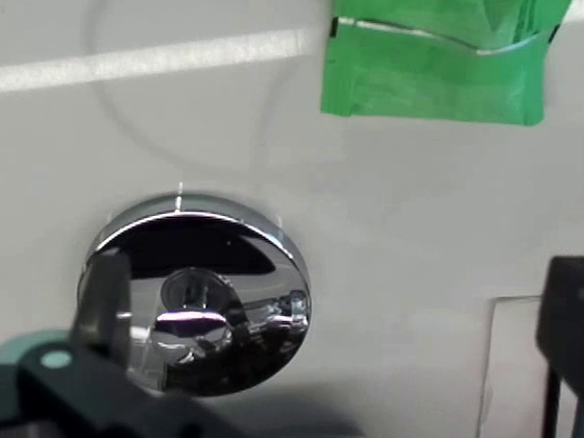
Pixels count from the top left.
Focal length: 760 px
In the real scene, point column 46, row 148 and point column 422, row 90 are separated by nineteen centimetres, point to point.
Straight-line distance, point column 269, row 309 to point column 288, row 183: seven centimetres.
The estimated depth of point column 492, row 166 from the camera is forty centimetres.
